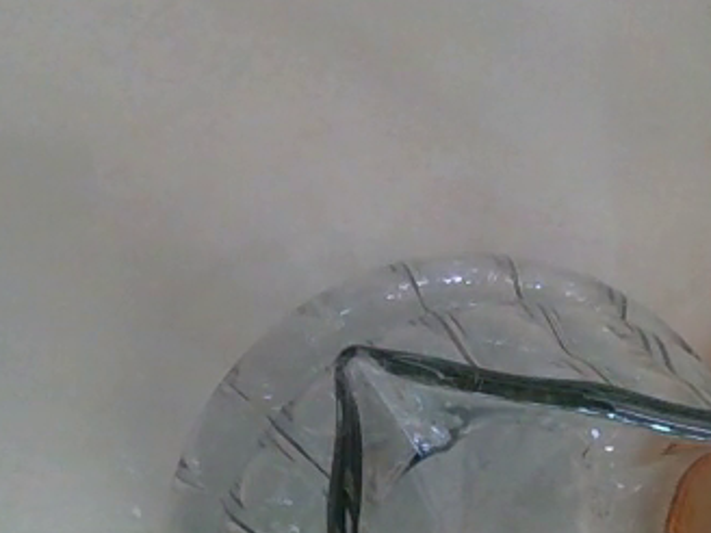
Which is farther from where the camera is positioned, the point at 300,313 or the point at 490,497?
the point at 300,313

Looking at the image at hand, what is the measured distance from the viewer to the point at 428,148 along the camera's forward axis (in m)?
0.192

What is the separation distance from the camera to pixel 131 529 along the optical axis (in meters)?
0.173

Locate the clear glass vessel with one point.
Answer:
(540, 469)

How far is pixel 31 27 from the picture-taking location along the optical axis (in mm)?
159

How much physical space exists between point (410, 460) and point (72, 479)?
0.075m

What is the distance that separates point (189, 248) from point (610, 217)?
104 mm

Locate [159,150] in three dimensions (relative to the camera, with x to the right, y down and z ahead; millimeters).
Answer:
(-39, -23, 170)

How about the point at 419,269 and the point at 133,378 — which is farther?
the point at 419,269

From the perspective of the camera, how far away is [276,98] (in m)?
0.178

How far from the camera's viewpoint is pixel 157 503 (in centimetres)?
17.5

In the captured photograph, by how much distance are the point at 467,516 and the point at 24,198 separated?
100mm

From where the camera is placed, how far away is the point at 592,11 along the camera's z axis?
204mm

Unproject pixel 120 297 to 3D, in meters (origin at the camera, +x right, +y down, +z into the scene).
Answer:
(-0.047, 0.006, 0.169)

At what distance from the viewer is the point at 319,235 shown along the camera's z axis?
0.603 ft

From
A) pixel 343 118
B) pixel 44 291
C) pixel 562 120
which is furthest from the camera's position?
pixel 562 120

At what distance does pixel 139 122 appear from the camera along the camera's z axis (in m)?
0.168

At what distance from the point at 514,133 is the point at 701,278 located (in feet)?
0.222
